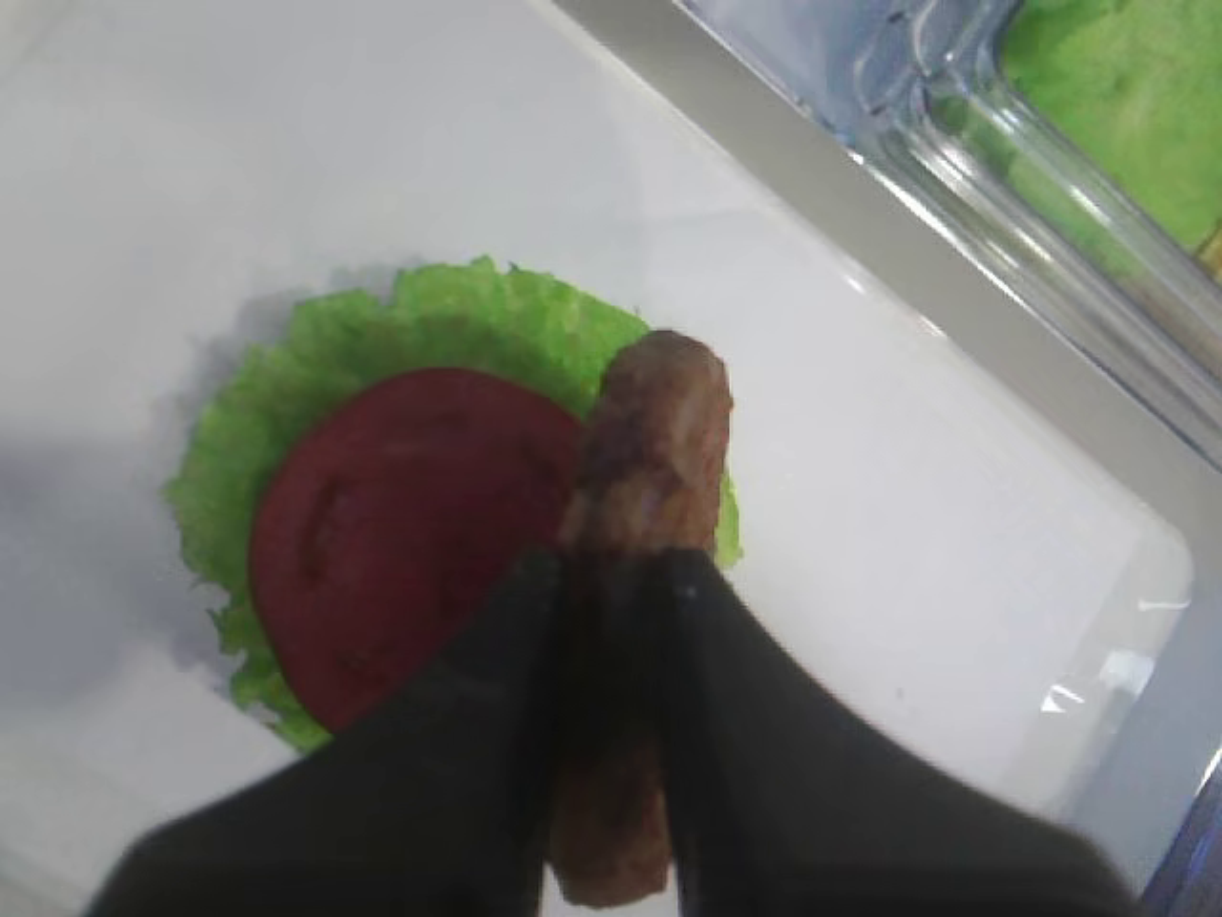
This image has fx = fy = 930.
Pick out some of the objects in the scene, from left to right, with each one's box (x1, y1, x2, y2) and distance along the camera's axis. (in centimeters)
1. green lettuce leaf: [164, 258, 743, 751], 20.1 cm
2. red tomato slice: [248, 369, 580, 732], 18.8 cm
3. clear plastic container: [684, 0, 1222, 462], 20.8 cm
4. green lettuce leaf: [1002, 0, 1222, 250], 23.0 cm

